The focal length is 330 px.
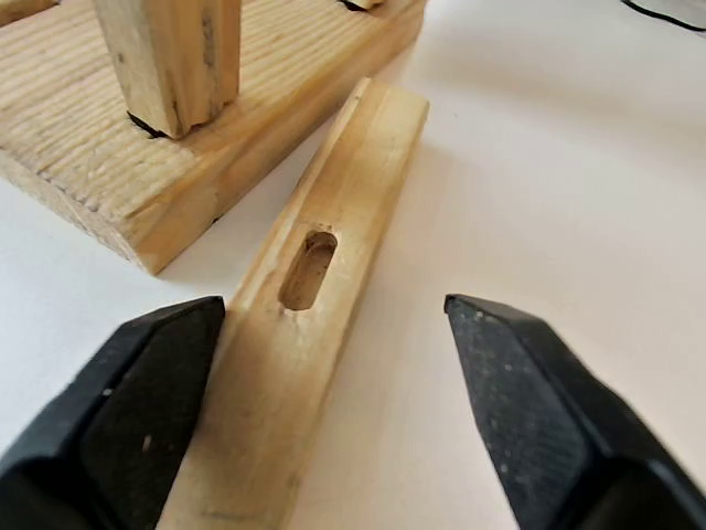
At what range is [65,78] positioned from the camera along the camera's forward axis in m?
0.12

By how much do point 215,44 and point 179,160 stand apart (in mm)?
36

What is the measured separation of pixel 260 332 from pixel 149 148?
0.227ft

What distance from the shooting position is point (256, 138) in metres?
0.13

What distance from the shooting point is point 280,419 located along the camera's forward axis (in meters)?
0.08

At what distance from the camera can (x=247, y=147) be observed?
0.12 meters

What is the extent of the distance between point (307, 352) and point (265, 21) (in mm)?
163

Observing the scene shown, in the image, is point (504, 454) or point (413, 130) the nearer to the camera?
point (504, 454)

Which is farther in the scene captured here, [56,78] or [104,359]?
[56,78]

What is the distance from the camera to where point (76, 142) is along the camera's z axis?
0.10 m

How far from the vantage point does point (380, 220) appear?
113 millimetres

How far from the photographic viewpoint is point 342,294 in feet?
0.33

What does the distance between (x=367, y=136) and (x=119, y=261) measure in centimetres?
10.1

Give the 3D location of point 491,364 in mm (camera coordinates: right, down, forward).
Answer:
(32, 18, 73)

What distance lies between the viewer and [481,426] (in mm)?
78

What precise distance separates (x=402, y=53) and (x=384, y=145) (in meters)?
0.12

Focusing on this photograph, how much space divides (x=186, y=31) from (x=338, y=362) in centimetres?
9.8

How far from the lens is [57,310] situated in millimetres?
105

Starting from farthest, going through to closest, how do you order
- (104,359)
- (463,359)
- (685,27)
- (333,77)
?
(685,27), (333,77), (463,359), (104,359)

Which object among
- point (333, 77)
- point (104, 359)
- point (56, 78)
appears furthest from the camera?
point (333, 77)

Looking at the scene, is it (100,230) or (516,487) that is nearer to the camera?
(516,487)

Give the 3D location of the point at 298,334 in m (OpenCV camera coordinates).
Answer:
(-0.013, 0.014, 0.093)

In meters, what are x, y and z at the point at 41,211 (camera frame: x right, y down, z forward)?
(-0.107, -0.026, 0.117)
